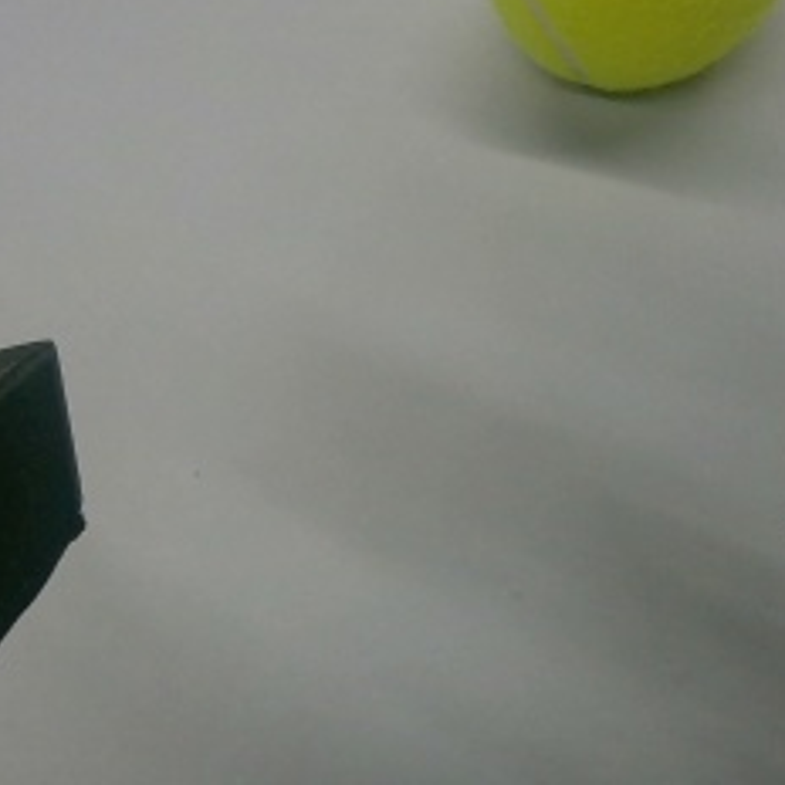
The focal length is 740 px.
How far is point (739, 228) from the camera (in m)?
0.154
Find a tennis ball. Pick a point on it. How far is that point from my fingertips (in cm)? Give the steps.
Where the fingertips would meet: pixel (442, 421), depth ~ 11.2 cm
Tennis ball: pixel (617, 32), depth ~ 14.5 cm
Ahead = object depth - fingertip depth = 14.5 - 11.2 = 3.3 cm
Right of the fingertips ~ 3.7 cm
Down from the fingertips ~ -7.5 cm
Distance = sqrt(ahead**2 + right**2 + down**2) = sqrt(3.3**2 + 3.7**2 + (-7.5)**2) = 9.0 cm
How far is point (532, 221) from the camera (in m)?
0.168
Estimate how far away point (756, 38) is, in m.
0.175
